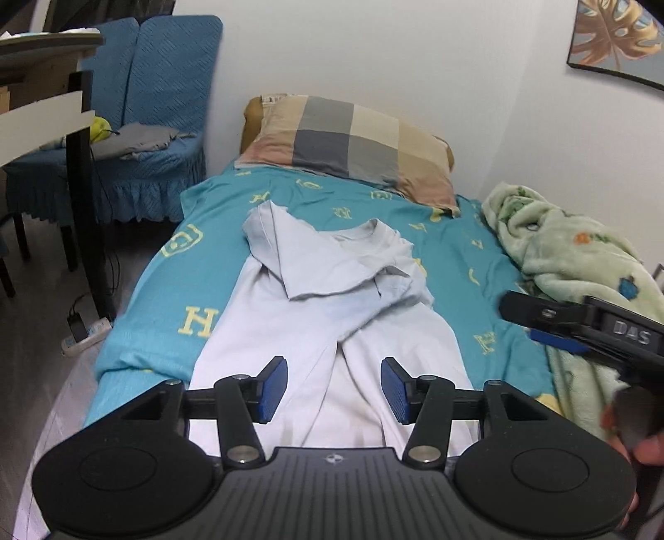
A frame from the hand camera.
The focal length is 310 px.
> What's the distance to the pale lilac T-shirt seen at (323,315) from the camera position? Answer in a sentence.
Seen from the camera, the pale lilac T-shirt seen at (323,315) lies at a depth of 36.3 cm.
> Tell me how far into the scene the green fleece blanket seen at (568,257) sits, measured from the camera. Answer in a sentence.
In this image, the depth of the green fleece blanket seen at (568,257) is roughly 50.7 cm.
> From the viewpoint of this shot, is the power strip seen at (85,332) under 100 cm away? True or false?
true
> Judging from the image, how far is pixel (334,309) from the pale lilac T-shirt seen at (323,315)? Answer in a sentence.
The distance of pixel (334,309) from the pale lilac T-shirt seen at (323,315) is about 1.8 cm.
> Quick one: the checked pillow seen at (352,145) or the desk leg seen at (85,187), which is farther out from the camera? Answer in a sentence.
Comparing the desk leg seen at (85,187) with the checked pillow seen at (352,145), the object at greater depth is the checked pillow.
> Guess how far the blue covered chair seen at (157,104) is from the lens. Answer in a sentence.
The range from the camera to the blue covered chair seen at (157,104) is 91.7 cm.
